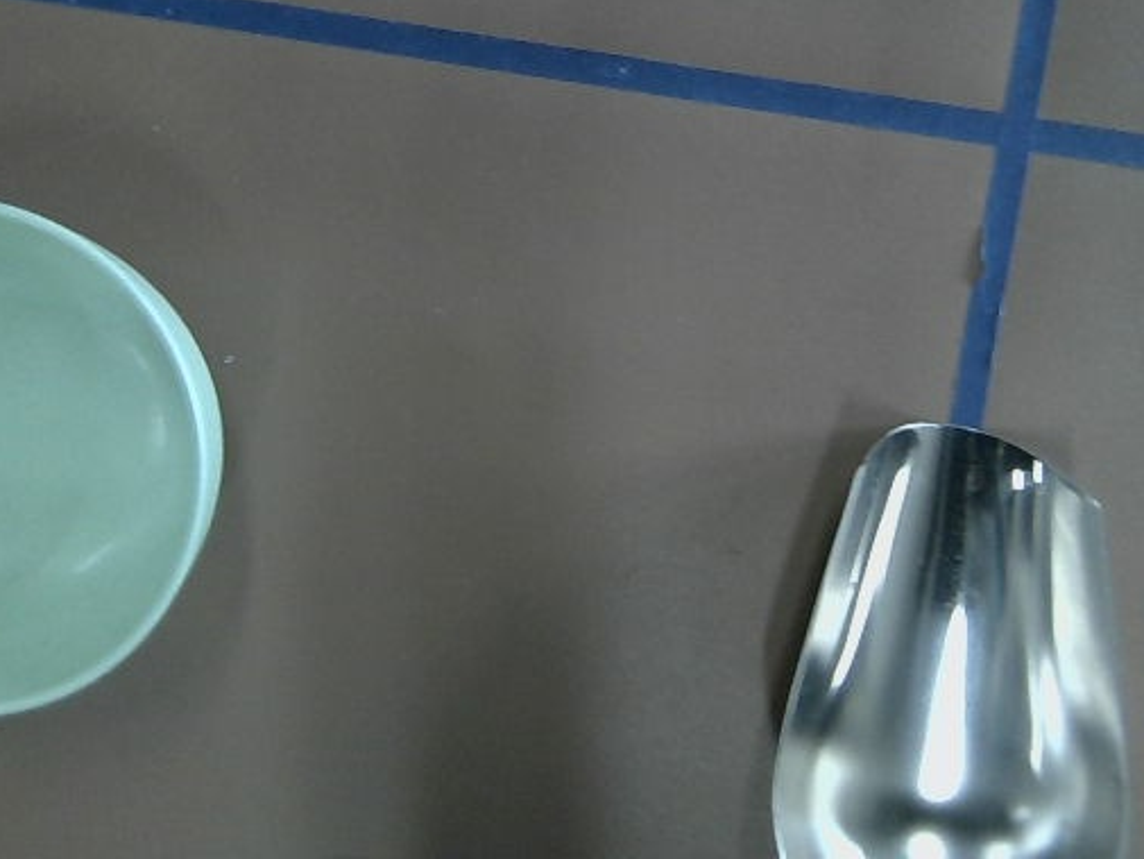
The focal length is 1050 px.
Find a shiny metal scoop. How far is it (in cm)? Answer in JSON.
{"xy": [954, 721], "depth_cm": 29.2}
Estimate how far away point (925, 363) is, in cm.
31.2
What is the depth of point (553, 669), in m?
0.321
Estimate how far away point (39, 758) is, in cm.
32.9
